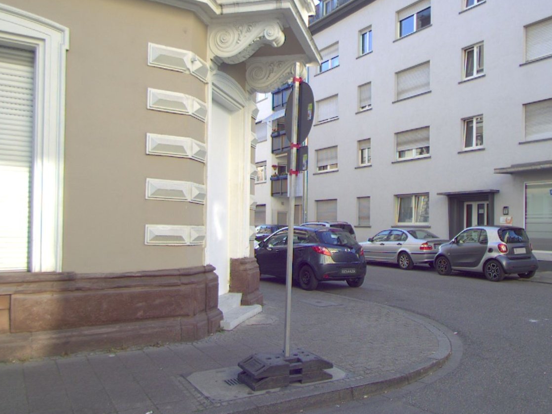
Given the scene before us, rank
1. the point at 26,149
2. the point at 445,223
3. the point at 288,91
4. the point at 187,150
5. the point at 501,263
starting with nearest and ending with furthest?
the point at 288,91 < the point at 26,149 < the point at 187,150 < the point at 501,263 < the point at 445,223

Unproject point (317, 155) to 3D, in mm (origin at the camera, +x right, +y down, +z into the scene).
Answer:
(2425, -2830, 27867)

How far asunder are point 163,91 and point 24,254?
2439mm

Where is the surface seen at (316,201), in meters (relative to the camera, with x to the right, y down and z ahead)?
(2.33, -0.28, 27.87)

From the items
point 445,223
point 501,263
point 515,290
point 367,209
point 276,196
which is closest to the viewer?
point 515,290

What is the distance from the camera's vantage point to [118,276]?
5.86 meters

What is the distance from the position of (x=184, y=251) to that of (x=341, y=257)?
18.6ft

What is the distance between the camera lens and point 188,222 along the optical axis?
21.0 ft

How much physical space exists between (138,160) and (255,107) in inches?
133

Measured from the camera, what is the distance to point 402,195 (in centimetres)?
2234

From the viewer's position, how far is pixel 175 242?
6265 millimetres

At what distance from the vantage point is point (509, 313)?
8.09 m

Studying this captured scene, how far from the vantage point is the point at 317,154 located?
27851mm

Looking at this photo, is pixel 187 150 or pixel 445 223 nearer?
pixel 187 150

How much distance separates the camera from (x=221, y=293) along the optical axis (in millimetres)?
8026

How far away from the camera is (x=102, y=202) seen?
5.82 m

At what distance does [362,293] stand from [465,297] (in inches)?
84.0

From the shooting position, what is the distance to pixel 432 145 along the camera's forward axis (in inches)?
798

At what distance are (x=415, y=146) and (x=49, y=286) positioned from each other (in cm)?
2137

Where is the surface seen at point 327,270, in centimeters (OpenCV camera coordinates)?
(117, 140, 1106)

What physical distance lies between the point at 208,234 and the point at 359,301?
3329 mm

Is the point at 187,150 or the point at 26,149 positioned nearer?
the point at 26,149

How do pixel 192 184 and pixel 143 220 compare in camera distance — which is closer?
pixel 143 220
